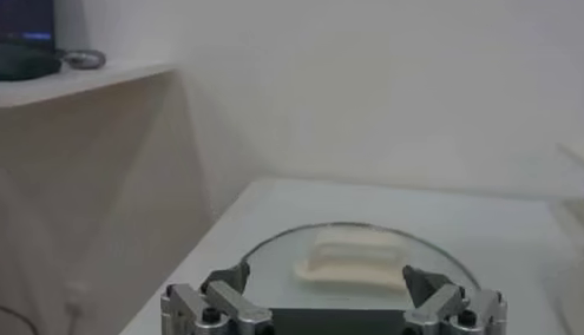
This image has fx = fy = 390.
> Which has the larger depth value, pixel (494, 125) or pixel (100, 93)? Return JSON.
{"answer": "pixel (100, 93)"}
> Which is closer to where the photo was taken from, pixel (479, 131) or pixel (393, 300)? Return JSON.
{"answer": "pixel (393, 300)"}
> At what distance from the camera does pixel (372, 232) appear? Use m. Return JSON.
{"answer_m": 0.416}
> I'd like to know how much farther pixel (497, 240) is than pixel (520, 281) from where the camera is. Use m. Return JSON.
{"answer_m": 0.083}
